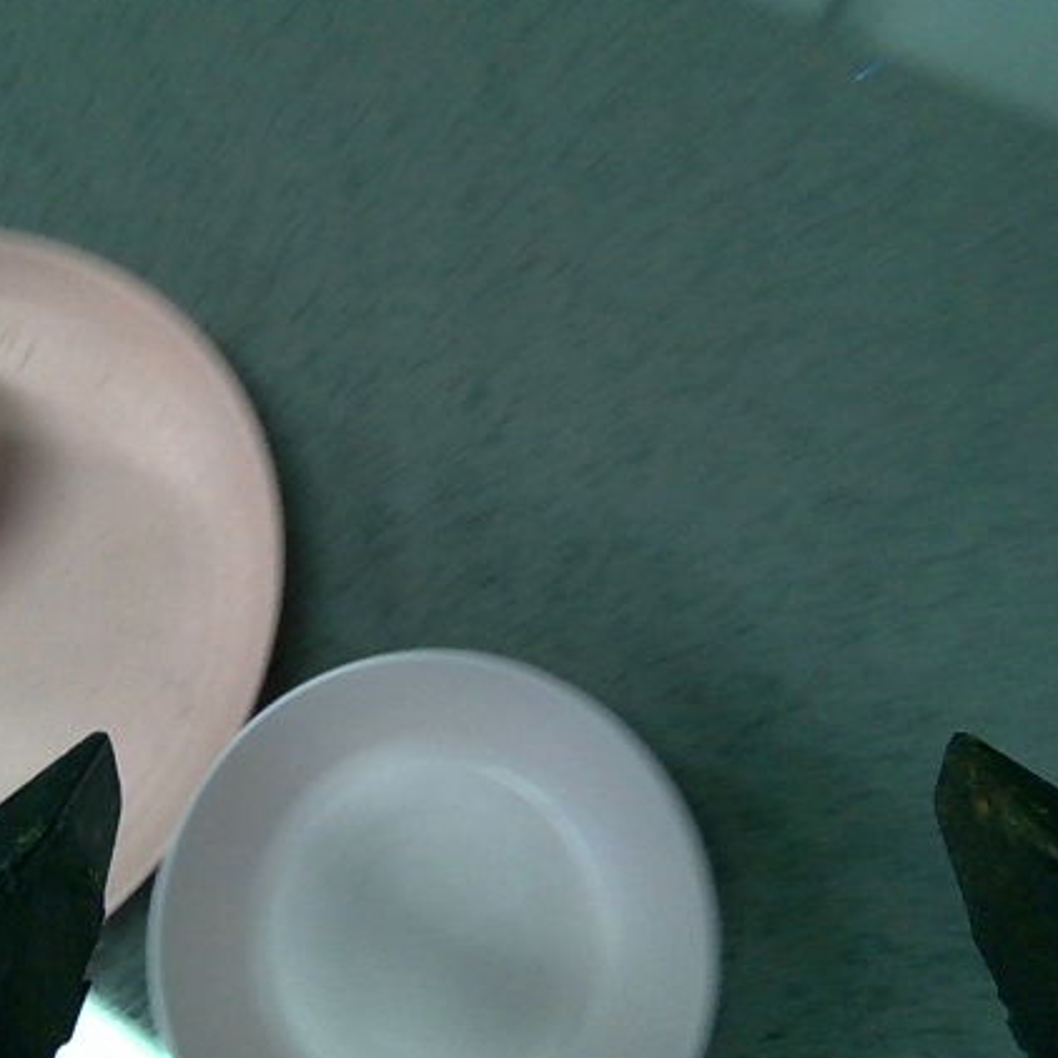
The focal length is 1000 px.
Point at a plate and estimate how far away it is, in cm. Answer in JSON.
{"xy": [434, 906], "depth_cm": 25.8}
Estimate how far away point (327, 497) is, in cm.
30.5
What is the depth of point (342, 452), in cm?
31.0
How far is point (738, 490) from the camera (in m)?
0.304
